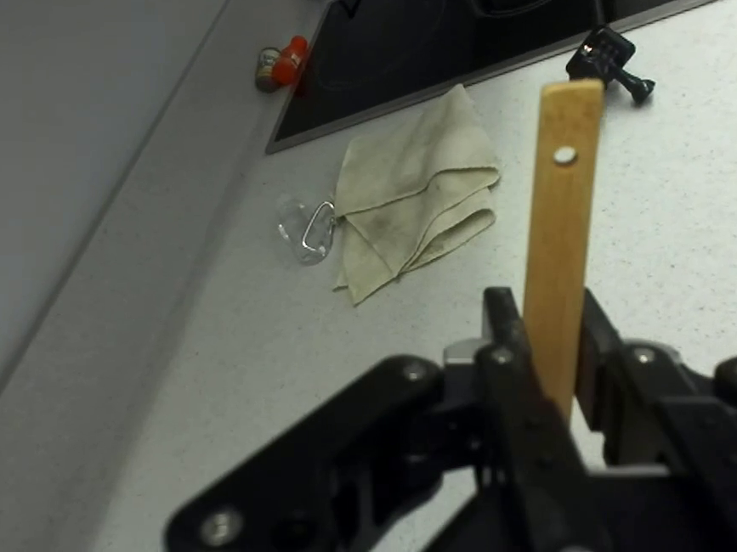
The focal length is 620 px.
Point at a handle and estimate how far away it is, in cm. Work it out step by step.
Position in the image: (564, 229)
Endpoints: (528, 247), (587, 252)
Size in pixels = √((587 - 528)² + (252 - 247)²) = 59 px
Actual size ≈ 1.3 cm
Depth = focal length · actual size / size in pixels = 620 · 1.3 / 59 = 13.7 cm
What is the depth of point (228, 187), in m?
0.701
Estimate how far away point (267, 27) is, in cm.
82.6
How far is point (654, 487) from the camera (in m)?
0.093
